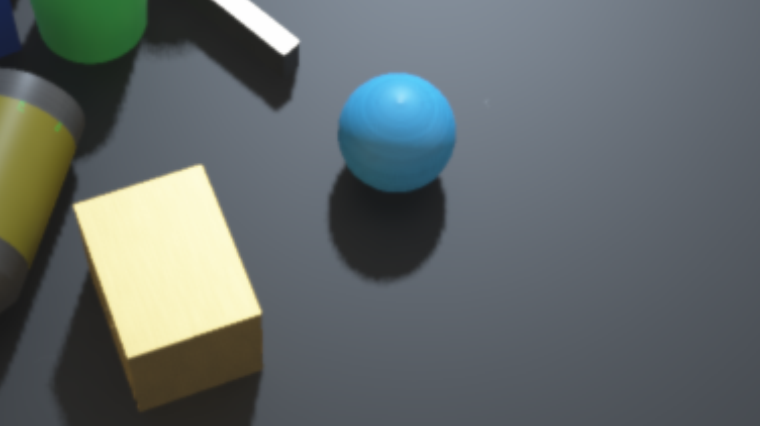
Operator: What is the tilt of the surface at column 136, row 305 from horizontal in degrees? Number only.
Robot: 0
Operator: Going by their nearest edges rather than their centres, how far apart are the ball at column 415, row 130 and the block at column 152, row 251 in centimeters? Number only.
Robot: 7
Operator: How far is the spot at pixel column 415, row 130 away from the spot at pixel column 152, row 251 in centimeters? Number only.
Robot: 14
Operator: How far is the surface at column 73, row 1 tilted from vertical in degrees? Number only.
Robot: 1
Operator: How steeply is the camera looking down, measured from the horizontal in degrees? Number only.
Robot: 61
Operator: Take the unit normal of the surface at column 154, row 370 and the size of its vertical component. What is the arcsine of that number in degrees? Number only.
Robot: 0
